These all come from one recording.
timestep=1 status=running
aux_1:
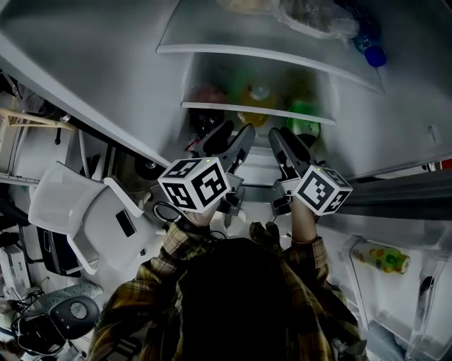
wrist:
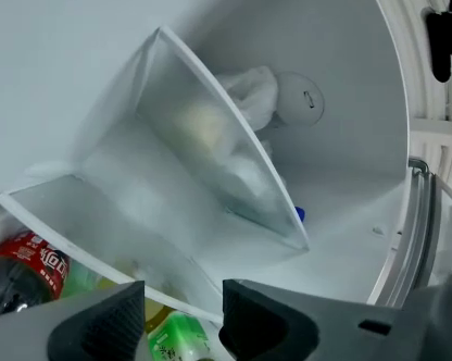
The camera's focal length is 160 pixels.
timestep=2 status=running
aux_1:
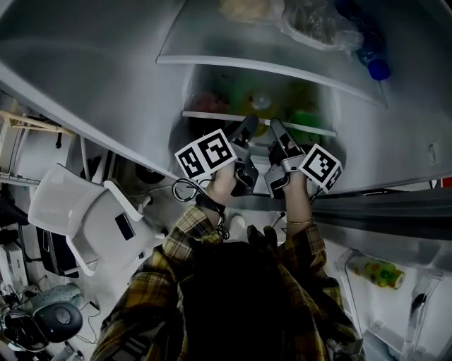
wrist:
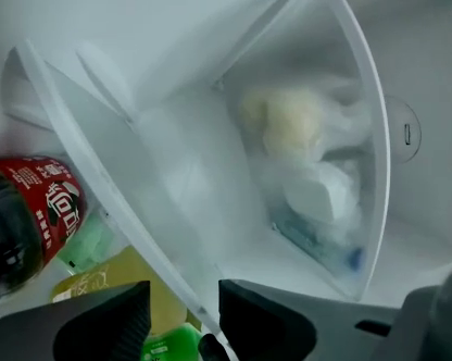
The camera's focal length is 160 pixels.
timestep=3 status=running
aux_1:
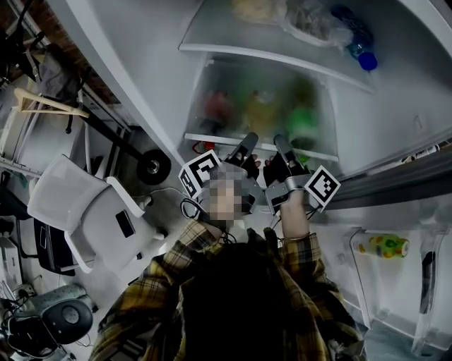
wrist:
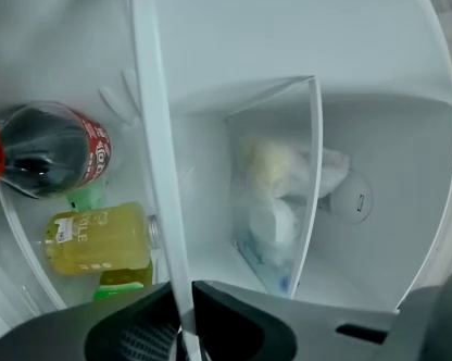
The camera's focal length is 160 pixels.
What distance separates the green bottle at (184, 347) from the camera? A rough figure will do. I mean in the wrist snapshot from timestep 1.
About 180 millimetres.
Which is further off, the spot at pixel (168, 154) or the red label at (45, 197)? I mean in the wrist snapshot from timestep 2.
The farther one is the spot at pixel (168, 154).
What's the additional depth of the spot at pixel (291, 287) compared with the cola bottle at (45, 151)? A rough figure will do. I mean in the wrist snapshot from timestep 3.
167 millimetres, approximately.
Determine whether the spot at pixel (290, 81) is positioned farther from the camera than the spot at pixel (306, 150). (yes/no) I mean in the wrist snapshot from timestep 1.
no
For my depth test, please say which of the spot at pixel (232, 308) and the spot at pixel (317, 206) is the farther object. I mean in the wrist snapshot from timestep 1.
That would be the spot at pixel (317, 206).
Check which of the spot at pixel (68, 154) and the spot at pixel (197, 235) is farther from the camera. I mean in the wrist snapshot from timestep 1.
The spot at pixel (197, 235) lies farther out.
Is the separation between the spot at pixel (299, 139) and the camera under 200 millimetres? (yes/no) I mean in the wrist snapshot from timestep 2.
no
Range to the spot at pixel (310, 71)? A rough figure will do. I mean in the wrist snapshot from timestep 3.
Depth: 176 millimetres.
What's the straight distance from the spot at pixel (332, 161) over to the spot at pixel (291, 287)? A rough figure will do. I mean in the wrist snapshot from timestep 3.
Roughly 258 millimetres.
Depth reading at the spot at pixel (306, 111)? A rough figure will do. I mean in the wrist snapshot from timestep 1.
I'd say 332 millimetres.
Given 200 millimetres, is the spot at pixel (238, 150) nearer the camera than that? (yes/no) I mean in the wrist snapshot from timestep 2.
no
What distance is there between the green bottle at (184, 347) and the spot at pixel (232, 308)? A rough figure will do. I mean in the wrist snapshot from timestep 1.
The distance is about 242 millimetres.
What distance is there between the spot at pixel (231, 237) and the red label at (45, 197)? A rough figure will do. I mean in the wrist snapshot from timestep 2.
Roughly 396 millimetres in a straight line.
